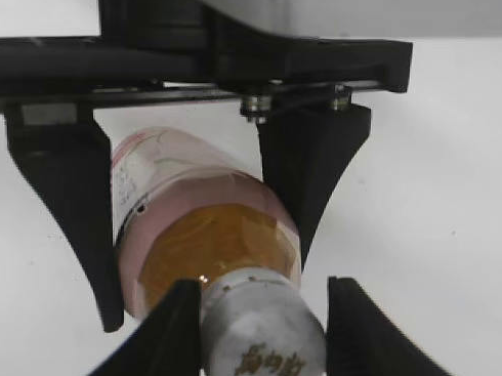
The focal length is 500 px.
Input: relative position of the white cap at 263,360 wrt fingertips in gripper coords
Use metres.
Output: left: 0.00 meters, then down: 0.00 meters, then back: 0.01 meters
